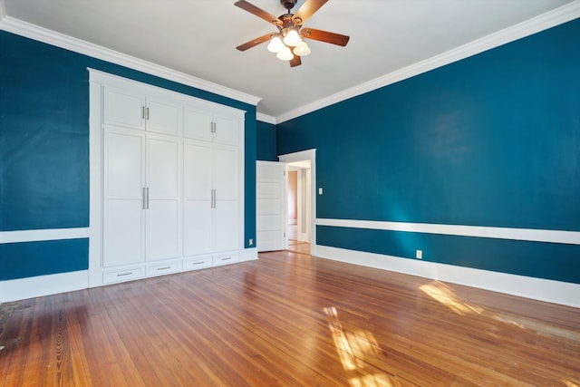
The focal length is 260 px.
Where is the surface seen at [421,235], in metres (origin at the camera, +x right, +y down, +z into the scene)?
(2.00, 0.63, 3.94)

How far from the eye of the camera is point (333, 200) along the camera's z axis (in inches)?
206

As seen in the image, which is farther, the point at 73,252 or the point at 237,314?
the point at 73,252

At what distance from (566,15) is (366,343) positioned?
4.02 meters

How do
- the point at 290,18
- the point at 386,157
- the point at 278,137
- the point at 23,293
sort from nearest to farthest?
the point at 290,18 < the point at 23,293 < the point at 386,157 < the point at 278,137

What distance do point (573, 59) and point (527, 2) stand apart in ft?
2.66

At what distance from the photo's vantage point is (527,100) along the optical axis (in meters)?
3.10

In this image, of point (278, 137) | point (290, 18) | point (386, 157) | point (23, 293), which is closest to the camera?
point (290, 18)

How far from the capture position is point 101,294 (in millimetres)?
3203

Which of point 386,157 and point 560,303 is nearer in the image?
point 560,303

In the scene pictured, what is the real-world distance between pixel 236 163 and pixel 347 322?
3.51 meters

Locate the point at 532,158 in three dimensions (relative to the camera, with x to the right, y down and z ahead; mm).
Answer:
(2850, -416, 3059)

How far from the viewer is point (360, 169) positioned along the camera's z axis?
4.81 m

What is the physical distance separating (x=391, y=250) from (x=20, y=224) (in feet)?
16.4

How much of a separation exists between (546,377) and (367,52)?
3.77 meters

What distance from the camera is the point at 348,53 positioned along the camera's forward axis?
12.0 ft

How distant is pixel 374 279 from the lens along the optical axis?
378 centimetres

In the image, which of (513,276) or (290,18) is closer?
(290,18)

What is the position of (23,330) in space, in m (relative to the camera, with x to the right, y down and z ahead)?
(-2.36, 1.21, 2.30)

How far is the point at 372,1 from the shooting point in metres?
2.70

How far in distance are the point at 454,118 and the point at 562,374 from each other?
9.98ft

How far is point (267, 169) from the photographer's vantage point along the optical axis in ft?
19.8

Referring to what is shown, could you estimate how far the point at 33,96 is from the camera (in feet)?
10.4
